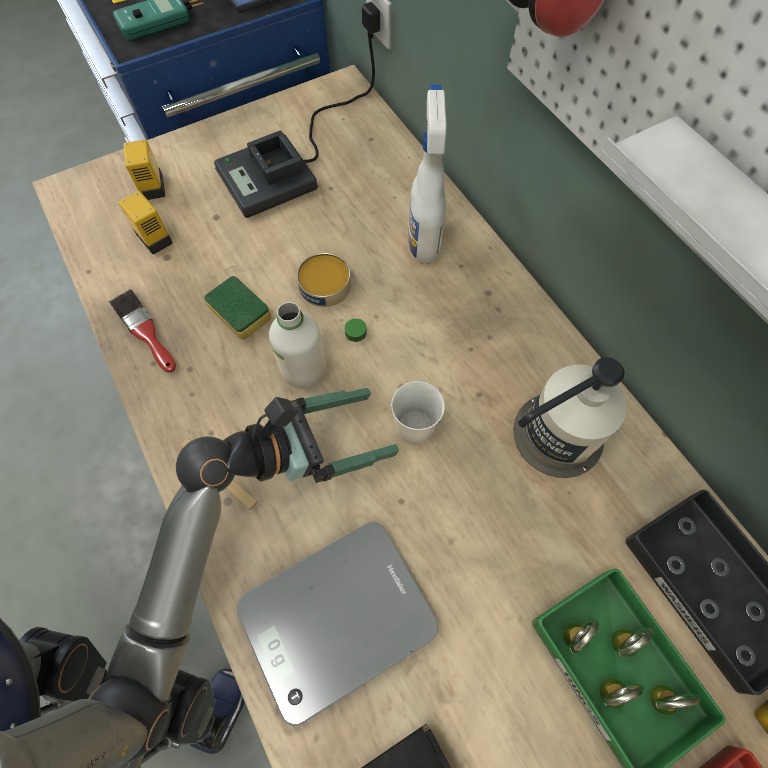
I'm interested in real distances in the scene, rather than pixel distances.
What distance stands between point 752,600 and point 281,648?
622 millimetres

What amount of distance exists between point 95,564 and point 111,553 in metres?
0.050

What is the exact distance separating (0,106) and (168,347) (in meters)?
2.348

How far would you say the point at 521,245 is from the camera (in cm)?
97.8

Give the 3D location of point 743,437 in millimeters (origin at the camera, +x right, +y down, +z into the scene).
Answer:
(462, 69, 725)

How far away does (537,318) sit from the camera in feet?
3.104

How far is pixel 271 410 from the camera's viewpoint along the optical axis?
2.057 ft

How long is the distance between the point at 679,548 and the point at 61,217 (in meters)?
1.162

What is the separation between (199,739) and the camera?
4.186ft

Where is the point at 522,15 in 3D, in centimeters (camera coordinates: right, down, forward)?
(17.1, -45.5, 69.7)

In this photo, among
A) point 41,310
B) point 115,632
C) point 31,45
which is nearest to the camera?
point 115,632

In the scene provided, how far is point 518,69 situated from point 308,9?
700mm

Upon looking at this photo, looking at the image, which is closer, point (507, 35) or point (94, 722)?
point (94, 722)

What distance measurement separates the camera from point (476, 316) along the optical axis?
3.108 feet

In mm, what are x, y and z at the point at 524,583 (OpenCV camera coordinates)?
(190, 269, 762)

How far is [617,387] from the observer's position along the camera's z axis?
29.40 inches

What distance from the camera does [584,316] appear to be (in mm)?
910

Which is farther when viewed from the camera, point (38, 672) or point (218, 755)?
point (218, 755)

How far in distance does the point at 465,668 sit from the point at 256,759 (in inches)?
40.08

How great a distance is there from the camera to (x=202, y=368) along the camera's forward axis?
0.902 m

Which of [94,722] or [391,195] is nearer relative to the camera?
[94,722]

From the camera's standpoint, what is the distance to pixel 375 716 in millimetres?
693

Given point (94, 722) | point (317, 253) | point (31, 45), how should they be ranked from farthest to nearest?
point (31, 45) > point (317, 253) > point (94, 722)
